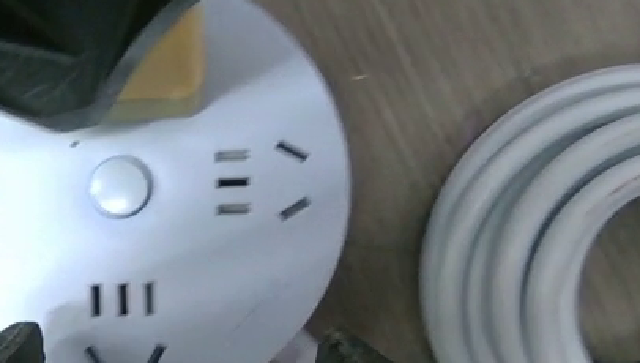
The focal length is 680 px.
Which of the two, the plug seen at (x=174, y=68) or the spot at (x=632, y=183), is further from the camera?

the spot at (x=632, y=183)

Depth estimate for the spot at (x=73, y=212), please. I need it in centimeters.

15.2 cm

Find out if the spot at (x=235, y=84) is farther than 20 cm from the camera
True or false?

false

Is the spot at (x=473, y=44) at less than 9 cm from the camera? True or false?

false

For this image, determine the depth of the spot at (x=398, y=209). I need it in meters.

0.200 m

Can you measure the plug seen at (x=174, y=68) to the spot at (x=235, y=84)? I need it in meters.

0.025 m

